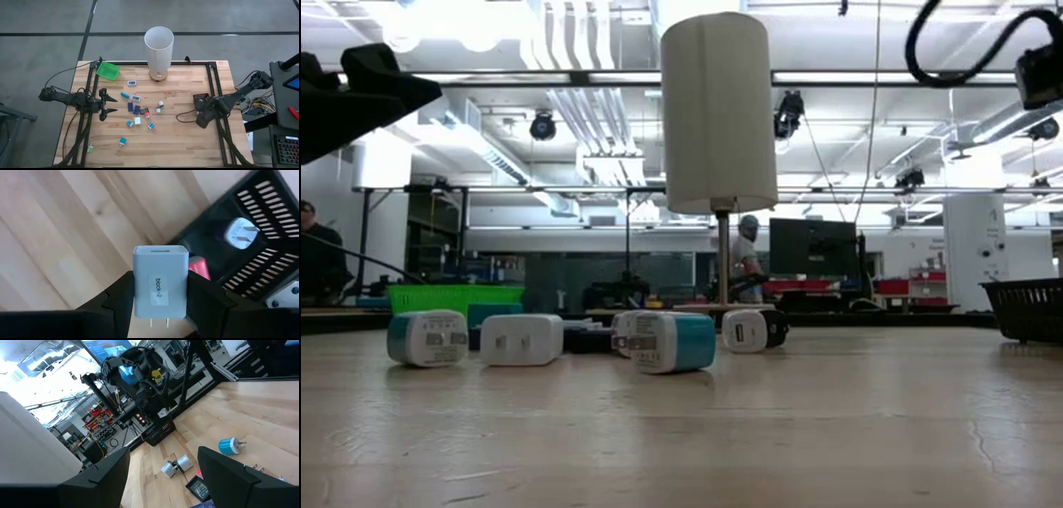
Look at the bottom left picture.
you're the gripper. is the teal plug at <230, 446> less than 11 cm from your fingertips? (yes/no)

No.

